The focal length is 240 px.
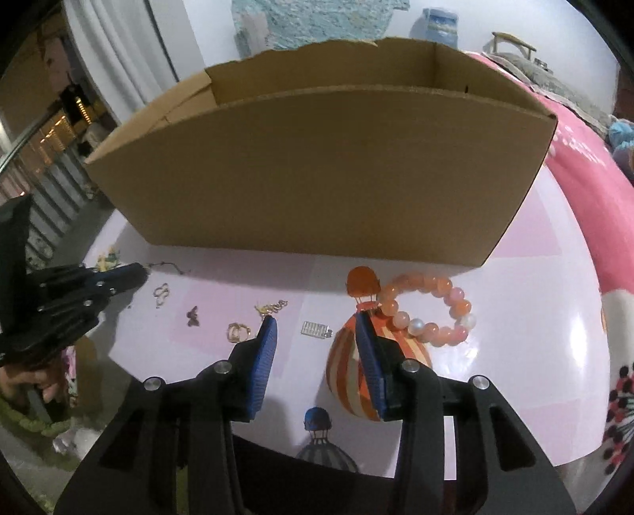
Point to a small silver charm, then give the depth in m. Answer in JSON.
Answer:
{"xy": [316, 329], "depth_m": 0.140}

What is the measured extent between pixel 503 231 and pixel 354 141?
9.9 cm

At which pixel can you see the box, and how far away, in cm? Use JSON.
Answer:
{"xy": [317, 174], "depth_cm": 10.5}

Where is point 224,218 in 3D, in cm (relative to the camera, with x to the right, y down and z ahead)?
(-5.8, -2.8, 14.8)

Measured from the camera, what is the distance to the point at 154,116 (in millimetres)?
178

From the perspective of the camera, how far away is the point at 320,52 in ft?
0.65

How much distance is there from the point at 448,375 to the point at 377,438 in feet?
0.17

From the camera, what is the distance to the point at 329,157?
95 millimetres

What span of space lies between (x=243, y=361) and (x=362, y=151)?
9.4 centimetres

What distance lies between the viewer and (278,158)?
0.328 feet

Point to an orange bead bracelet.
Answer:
[430, 307]

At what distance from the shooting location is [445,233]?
121 mm

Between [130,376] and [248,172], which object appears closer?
[248,172]

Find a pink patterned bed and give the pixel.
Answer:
(602, 190)

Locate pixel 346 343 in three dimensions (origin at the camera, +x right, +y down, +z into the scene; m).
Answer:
(0.018, 0.046, 0.132)

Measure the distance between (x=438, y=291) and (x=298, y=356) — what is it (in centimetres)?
9.3

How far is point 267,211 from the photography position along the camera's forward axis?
0.444 ft

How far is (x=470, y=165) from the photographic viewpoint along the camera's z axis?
0.263ft

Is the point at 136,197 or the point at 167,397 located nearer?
the point at 167,397

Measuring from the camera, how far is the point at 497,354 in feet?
0.35

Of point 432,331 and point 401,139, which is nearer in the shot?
point 401,139
